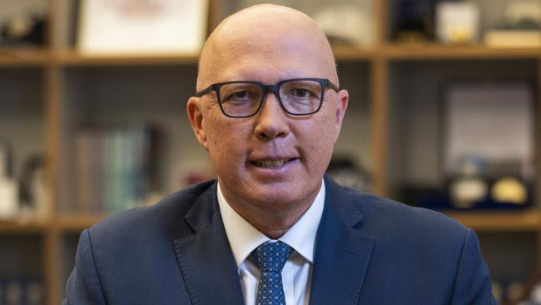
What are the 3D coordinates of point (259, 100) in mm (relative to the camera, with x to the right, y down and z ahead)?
(-18, -85, 1518)

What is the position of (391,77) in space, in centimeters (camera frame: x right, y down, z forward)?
(45, -28, 344)

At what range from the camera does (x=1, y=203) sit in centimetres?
361

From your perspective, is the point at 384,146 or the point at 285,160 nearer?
the point at 285,160

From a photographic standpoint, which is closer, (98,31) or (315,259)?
(315,259)

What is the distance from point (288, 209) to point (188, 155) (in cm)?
221

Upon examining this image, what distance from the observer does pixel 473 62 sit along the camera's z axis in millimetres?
3576

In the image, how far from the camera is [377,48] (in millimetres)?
3334

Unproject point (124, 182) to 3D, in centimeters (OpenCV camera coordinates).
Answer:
(-56, 11, 358)

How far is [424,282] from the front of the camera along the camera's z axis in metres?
1.65

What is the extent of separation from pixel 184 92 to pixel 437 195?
111 centimetres

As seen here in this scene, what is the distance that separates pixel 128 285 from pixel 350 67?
7.02ft

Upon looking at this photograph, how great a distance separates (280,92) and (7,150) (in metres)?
2.56

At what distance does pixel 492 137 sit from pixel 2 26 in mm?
1985

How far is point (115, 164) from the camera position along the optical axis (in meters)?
3.57

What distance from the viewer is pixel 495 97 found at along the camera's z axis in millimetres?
3555

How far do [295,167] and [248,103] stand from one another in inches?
5.1

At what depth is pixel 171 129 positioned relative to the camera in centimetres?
378

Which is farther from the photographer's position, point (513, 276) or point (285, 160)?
point (513, 276)

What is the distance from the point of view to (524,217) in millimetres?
3324

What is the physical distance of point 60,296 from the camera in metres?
3.62
